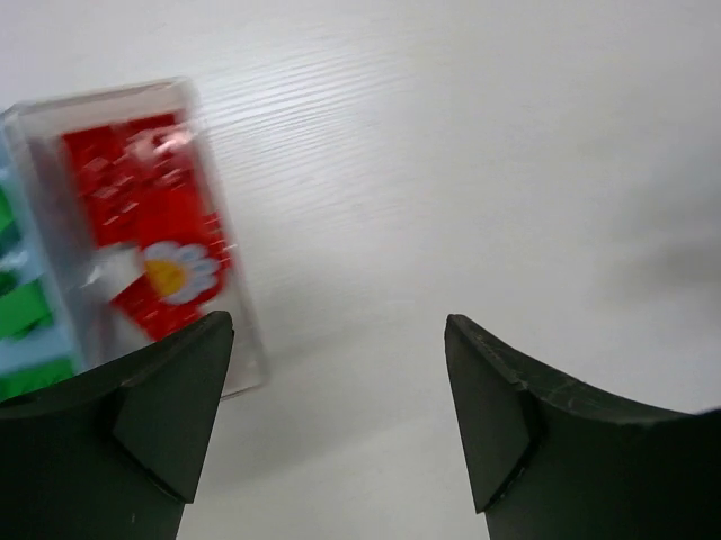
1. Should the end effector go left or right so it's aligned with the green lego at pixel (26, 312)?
left
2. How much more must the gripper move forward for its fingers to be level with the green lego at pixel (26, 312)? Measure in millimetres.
46 mm
